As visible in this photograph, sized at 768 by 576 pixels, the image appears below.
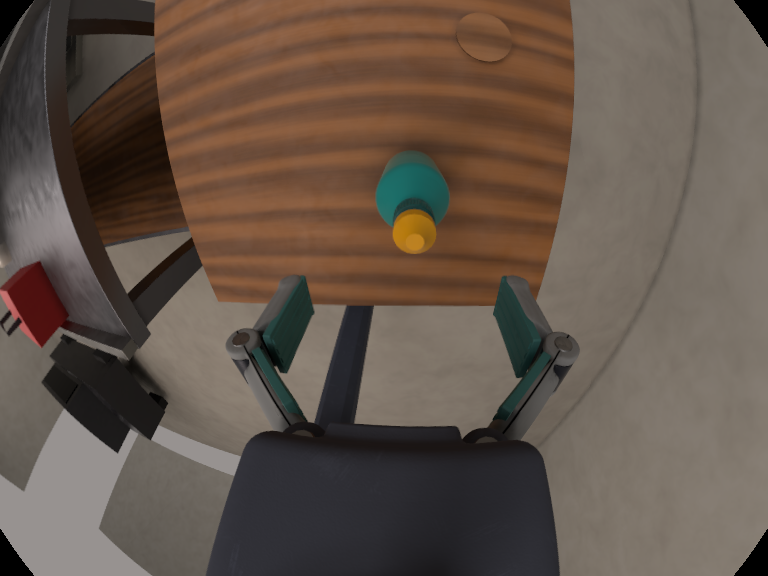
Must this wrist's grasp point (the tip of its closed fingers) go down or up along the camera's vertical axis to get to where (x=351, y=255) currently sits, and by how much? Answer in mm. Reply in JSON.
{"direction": "up", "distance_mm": 53}

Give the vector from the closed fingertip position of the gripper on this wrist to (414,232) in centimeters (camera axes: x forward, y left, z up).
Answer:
(3.5, -1.0, 3.8)

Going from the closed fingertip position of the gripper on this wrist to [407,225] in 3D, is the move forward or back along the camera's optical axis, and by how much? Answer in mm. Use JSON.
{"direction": "forward", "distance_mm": 39}

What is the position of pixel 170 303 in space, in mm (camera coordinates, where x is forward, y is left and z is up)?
(1595, 1586, -115)

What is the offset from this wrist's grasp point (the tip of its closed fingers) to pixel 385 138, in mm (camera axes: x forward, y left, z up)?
(172, 8, 191)

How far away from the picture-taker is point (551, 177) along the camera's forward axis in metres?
0.309

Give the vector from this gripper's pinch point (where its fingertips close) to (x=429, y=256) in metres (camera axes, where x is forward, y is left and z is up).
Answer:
(0.266, -0.058, 0.050)

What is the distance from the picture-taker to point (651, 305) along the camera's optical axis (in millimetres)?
1162

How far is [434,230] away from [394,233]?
1.07 inches

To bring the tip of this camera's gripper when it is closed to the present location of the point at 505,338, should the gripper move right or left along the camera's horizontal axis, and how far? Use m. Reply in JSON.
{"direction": "right", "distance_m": 0.047}

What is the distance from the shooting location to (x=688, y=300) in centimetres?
83.4

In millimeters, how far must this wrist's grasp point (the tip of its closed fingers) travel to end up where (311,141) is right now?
284

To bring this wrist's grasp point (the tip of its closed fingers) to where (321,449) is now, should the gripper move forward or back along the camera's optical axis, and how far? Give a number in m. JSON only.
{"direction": "back", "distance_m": 0.086}

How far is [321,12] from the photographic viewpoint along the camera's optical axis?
20.7 cm

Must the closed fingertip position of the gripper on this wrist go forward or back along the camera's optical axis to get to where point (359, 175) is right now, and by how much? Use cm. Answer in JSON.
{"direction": "forward", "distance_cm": 20.3}

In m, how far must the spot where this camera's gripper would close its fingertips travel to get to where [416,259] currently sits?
0.278

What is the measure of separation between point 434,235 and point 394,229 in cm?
2.7

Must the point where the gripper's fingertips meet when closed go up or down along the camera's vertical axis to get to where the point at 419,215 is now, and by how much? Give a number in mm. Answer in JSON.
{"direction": "up", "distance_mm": 51}

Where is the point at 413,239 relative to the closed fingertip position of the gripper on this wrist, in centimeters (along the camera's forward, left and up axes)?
(3.6, -0.9, 3.4)

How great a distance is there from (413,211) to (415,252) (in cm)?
2.9
